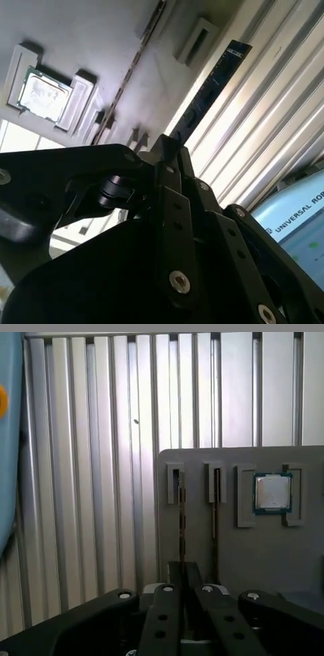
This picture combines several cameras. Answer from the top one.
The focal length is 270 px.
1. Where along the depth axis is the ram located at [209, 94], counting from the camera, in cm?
About 14.0 centimeters.
